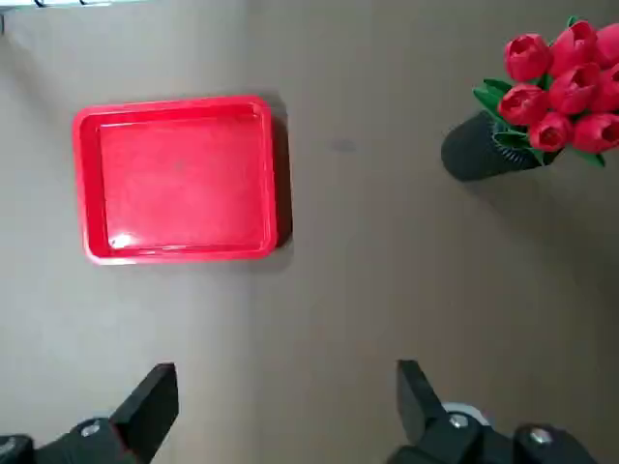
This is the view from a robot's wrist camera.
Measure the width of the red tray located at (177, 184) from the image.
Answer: Somewhere near 330 mm.
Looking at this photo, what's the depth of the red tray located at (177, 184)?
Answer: 641 mm from the camera.
